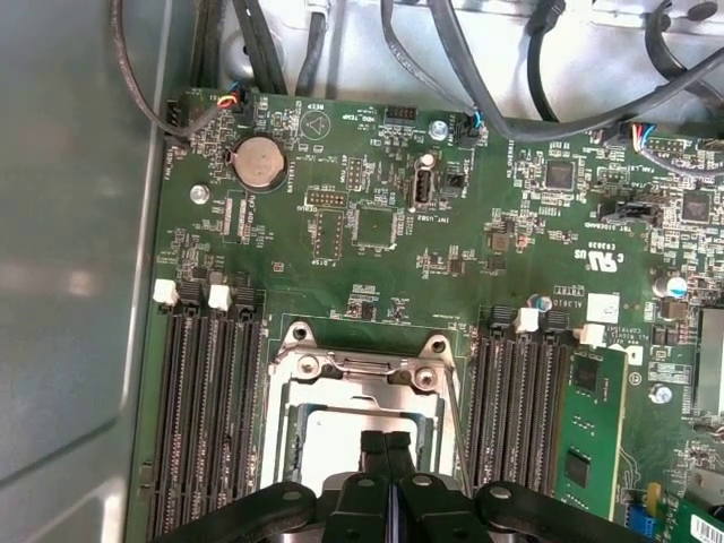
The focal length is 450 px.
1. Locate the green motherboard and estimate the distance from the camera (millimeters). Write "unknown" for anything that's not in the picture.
(373, 260), 182 mm
